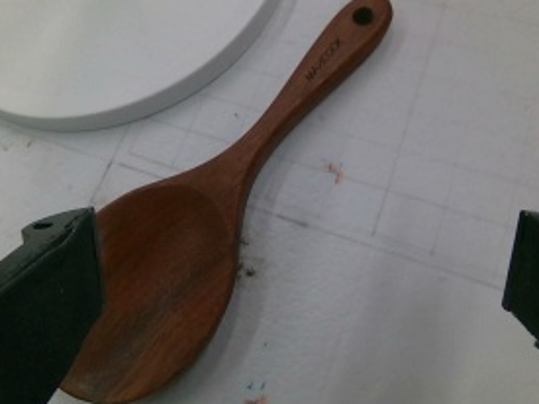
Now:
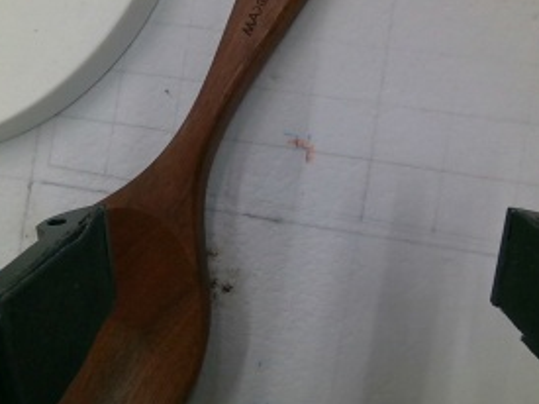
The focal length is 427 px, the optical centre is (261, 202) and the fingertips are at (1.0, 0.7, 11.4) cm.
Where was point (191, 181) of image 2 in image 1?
[243, 174]
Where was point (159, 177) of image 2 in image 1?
[219, 167]
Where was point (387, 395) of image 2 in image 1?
[374, 393]
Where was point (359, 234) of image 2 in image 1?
[370, 246]
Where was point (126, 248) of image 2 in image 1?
[178, 219]
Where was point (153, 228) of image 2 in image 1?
[203, 206]
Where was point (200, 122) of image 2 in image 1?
[260, 134]
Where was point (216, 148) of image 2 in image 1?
[268, 156]
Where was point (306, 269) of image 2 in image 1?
[320, 268]
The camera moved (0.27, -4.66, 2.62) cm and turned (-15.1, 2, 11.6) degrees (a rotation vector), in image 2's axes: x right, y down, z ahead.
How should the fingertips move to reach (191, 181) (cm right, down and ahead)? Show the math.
Match in image 1: (243, 174)
Lens distortion: small
With the camera's turn undone = (243, 174) rotated by (15.1, -2, -11.6) degrees = (209, 63)
Parallax in y = 63 - 181 = -118 px
Pixels from centre = 63 - 202 = -139 px
Depth = (focal length * move down - pixels from centre * move ahead) / parallax = (427 * (-4.66) - (-139) * 2.62) / (-118) = (-1989.82 - (-364.18)) / (-118) = -1625.64 / (-118) = 13.8 cm
Right of the camera = (x - centre x) * depth / focal length = (191 - 261) * 13.8 / 427 = -2.3 cm
Down from the camera = (y - centre y) * depth / focal length = (181 - 202) * 13.8 / 427 = -0.7 cm
Offset = (right, down, depth) - fingertips = (-2.3, -0.7, 13.8) - (1.0, 0.7, 11.4) = (-3.3, -1.4, 2.4) cm
Between the fingers? no
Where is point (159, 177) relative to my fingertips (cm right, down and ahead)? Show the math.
Match in image 1: (219, 167)
Lens distortion: small
With the camera's turn undone = (219, 167) rotated by (15.1, -2, -11.6) degrees = (183, 60)
Parallax in y = 60 - 177 = -117 px
Pixels from centre = 60 - 202 = -142 px
Depth = (focal length * move down - pixels from centre * move ahead) / parallax = (427 * (-4.66) - (-142) * 2.62) / (-117) = (-1989.82 - (-372.04)) / (-117) = -1617.78 / (-117) = 13.8 cm
Right of the camera = (x - centre x) * depth / focal length = (159 - 261) * 13.8 / 427 = -3.3 cm
Down from the camera = (y - centre y) * depth / focal length = (177 - 202) * 13.8 / 427 = -0.8 cm
Offset = (right, down, depth) - fingertips = (-3.3, -0.8, 13.8) - (1.0, 0.7, 11.4) = (-4.3, -1.5, 2.4) cm
Between the fingers? no
